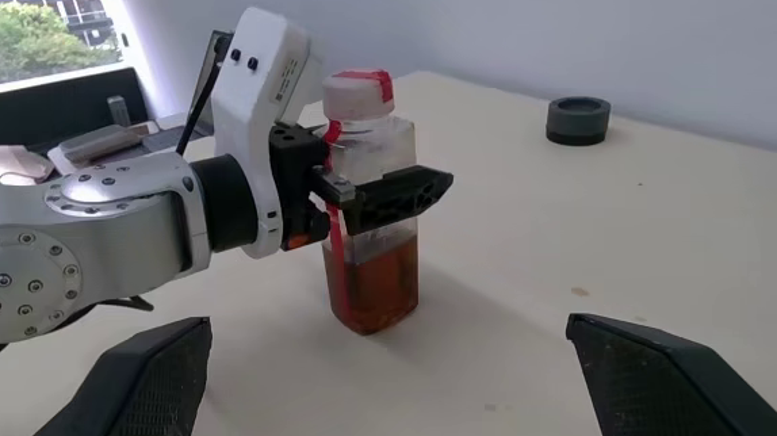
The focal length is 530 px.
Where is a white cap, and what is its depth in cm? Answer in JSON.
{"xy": [358, 94], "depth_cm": 27.9}
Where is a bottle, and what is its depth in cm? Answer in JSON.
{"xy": [372, 268], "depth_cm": 32.8}
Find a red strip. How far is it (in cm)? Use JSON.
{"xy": [381, 76], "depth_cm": 28.6}
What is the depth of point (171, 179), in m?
0.250
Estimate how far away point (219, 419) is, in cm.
30.2
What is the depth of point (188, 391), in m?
0.089
